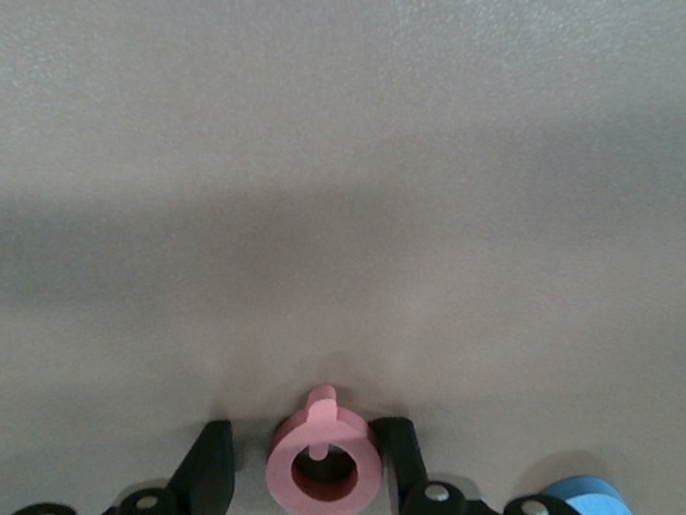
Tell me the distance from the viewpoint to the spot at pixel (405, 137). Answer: 5.4 in
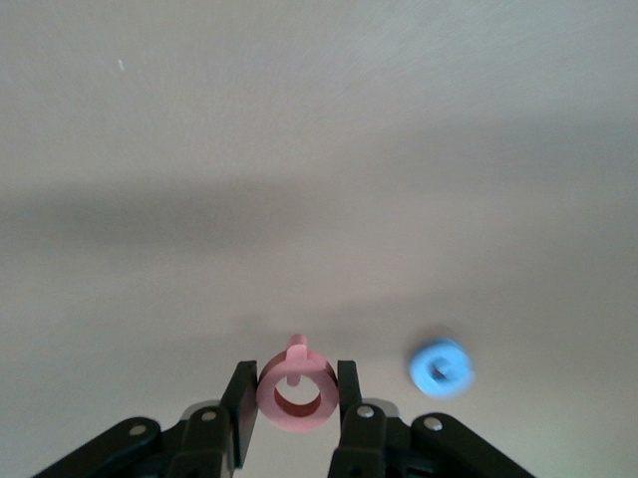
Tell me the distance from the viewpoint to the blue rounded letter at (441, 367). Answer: 8.2 in
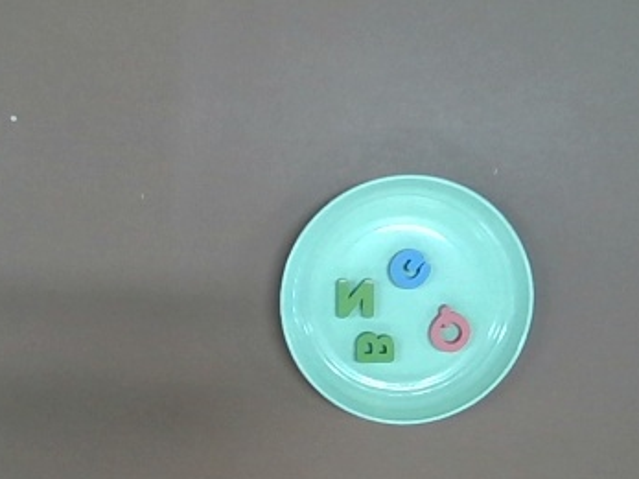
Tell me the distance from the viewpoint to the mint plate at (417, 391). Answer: 23.0 in
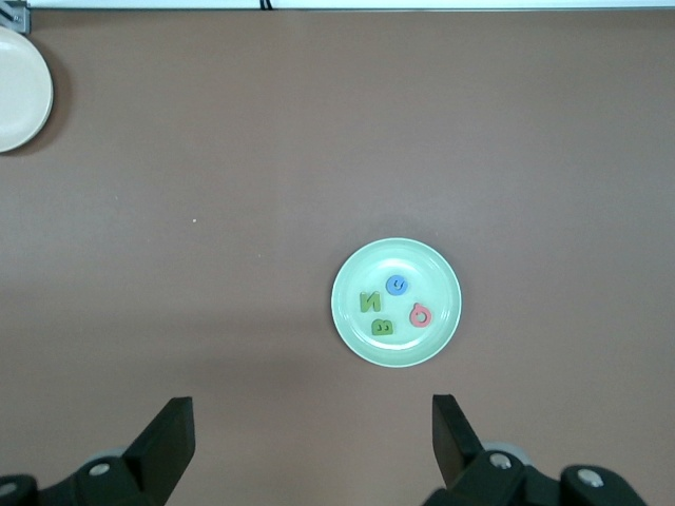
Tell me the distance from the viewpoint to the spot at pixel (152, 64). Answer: 25.9 in
